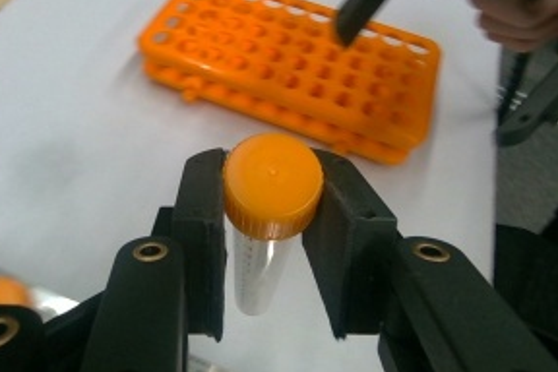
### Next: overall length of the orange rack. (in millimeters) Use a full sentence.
Judging from the image, the orange rack is about 245 millimeters long.

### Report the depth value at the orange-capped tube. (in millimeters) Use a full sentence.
Measured from the camera, the orange-capped tube is 88 millimeters away.

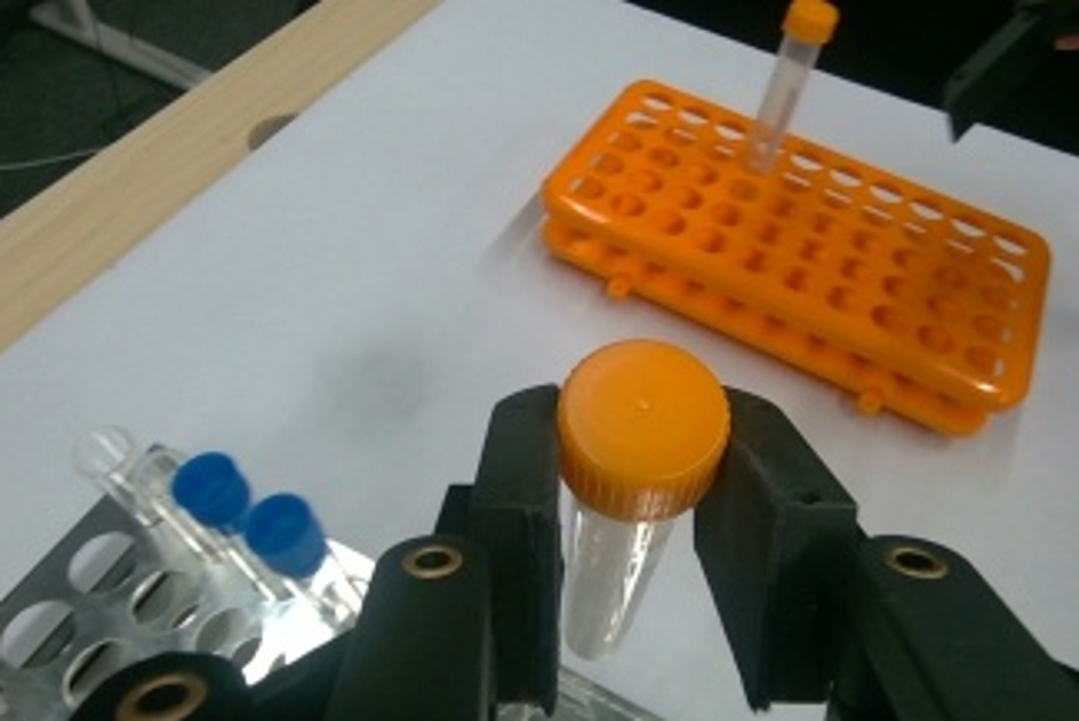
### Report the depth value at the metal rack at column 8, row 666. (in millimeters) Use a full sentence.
Measured from the camera, the metal rack at column 8, row 666 is 194 millimeters away.

